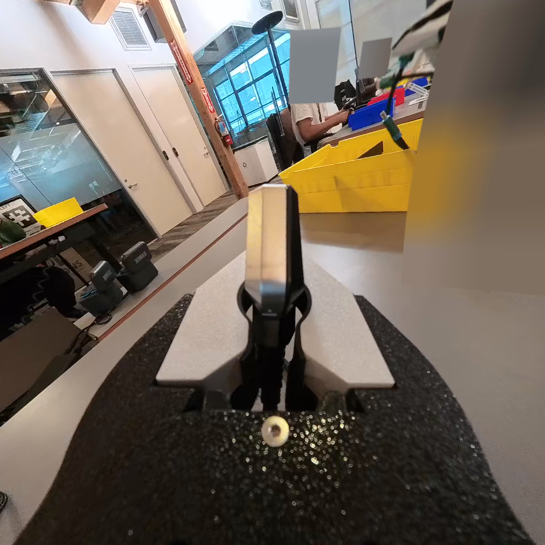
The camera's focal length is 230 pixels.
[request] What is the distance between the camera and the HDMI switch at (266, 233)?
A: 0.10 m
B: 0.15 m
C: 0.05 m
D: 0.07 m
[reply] D: 0.07 m
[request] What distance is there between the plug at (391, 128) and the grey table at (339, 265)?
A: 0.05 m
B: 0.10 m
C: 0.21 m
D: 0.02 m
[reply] C: 0.21 m
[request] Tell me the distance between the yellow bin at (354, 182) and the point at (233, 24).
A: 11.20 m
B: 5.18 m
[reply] B: 5.18 m
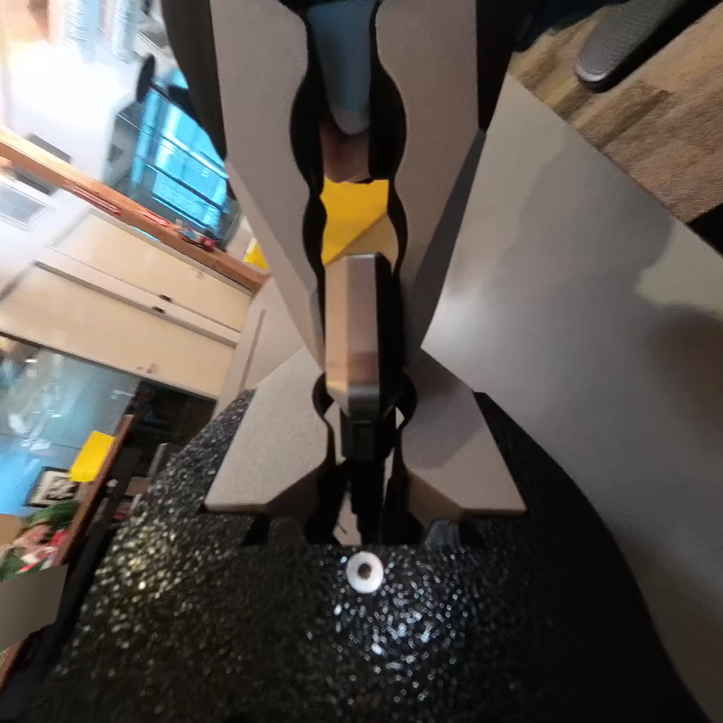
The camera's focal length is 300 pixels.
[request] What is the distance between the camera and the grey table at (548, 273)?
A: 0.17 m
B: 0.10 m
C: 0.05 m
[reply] A: 0.17 m
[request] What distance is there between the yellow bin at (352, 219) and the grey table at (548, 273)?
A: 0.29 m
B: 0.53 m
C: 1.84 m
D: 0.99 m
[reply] A: 0.29 m
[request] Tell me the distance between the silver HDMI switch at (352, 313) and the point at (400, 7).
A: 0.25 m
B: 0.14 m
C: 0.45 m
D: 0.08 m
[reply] D: 0.08 m
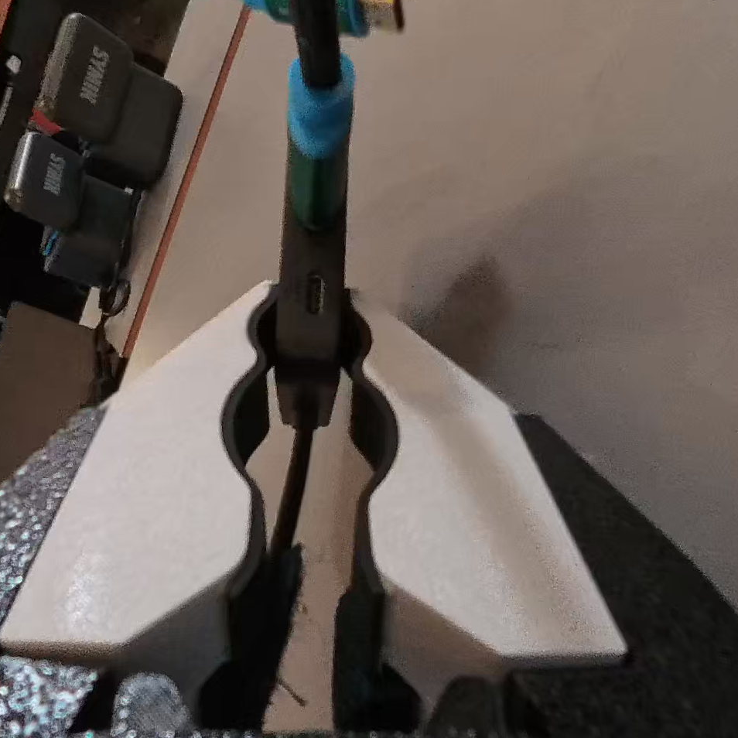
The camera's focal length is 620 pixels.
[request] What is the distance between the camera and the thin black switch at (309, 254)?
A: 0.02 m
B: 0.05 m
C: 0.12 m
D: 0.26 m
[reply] C: 0.12 m
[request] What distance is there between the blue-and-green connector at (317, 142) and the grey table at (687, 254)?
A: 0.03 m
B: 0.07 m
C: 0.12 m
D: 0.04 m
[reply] B: 0.07 m
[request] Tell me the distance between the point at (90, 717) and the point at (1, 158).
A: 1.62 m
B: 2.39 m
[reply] A: 1.62 m
